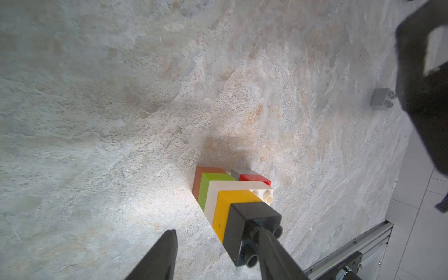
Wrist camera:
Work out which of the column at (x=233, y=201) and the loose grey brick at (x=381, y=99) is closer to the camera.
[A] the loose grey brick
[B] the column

[B]

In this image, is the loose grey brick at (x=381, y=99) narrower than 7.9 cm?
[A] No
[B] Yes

[B]

